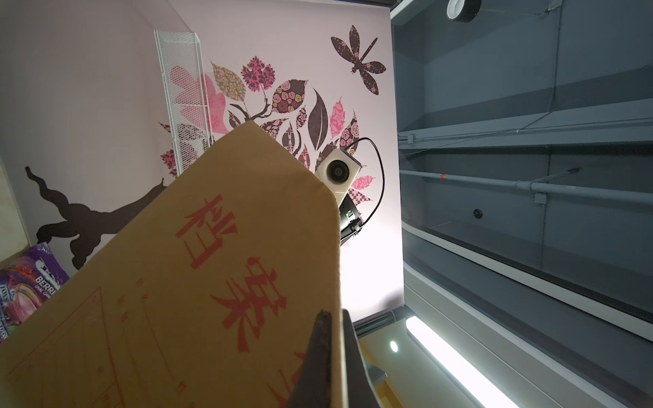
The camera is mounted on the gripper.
Along the camera's viewing axis, the point at x=321, y=328 is 0.080 metres out.
Along the camera's viewing axis, the point at x=531, y=366 is 1.589 metres out.
Out of the file bag near x=197, y=283 and the point at x=509, y=216, closest to the camera is the file bag near x=197, y=283.
When the point at x=336, y=365 and the point at x=599, y=39 are compared by camera distance, the farther is the point at x=599, y=39.
Of the two, the point at x=498, y=206 and the point at x=110, y=380, the farther is the point at x=498, y=206.
The 3D distance between the point at x=110, y=380 and the file bag near x=197, y=283 comes to 0.054 metres.
